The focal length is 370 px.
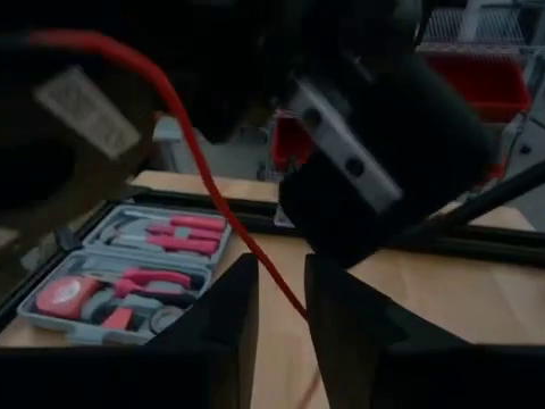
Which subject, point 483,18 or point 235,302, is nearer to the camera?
point 235,302

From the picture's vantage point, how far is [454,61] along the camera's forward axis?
1.815 meters

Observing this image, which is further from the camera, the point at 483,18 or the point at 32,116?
the point at 483,18

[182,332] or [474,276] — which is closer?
[182,332]

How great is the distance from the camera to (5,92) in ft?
0.192

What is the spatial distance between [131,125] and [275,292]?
1.393ft

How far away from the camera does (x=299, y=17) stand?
98 millimetres

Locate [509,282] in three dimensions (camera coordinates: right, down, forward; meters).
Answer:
(0.330, 0.109, 0.529)

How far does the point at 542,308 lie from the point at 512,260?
9.2cm

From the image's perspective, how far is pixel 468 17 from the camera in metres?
1.911

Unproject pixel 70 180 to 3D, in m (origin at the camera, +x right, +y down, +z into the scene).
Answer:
(-0.047, -0.006, 0.082)

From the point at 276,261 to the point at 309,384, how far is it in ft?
0.642

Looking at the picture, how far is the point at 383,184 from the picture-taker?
107 mm

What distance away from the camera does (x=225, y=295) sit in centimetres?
7.6

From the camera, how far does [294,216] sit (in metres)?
0.125

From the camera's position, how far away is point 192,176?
76.2 centimetres

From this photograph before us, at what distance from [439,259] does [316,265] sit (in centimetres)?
53.2
